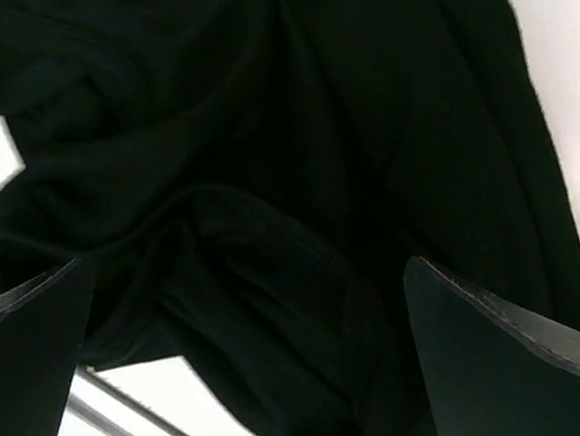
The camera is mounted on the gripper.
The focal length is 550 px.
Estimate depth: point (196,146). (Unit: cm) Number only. 17.9
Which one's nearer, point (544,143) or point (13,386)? point (13,386)
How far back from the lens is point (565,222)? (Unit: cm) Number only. 21.8
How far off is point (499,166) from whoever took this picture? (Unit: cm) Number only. 20.5
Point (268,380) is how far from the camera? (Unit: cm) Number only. 21.6
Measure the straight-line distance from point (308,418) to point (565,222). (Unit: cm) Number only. 12.6
